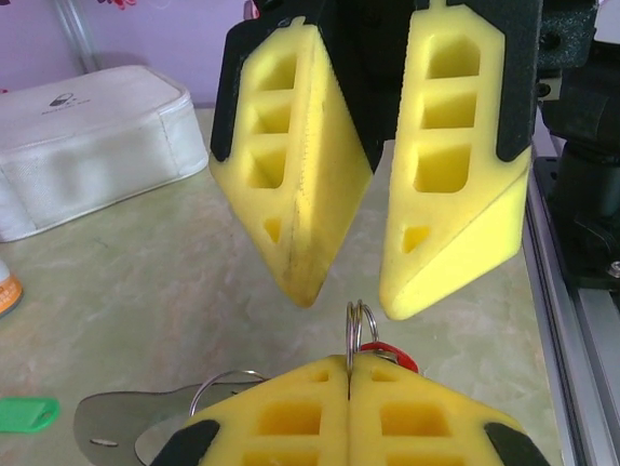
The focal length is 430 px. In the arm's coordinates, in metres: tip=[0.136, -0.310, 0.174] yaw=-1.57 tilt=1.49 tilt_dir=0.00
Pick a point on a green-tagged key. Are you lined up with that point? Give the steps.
Green-tagged key: at (26, 414)
Spot straight below the gripper: below the image
Offset right in the image: about -0.220 m
Offset up in the image: about 0.087 m
Image right, in the arm's axes = (cos(yaw), sin(yaw)) = (cos(-1.57), sin(-1.57)) = (0.001, -1.000)
Image up, in the arm's axes = (-sin(yaw), cos(yaw)) = (1.000, 0.001)
Move = offset right * image right + offset up * image up = -0.220 * (0.001, -1.000) + 0.087 * (1.000, 0.001) = (0.087, 0.220) m
New position = tip + move = (0.136, -0.310) + (0.087, 0.220) = (0.223, -0.090) m
Length of the move = sqrt(0.087^2 + 0.220^2) = 0.237 m
Lined up (within 0.02 m)? 0.237 >= 0.02, so no
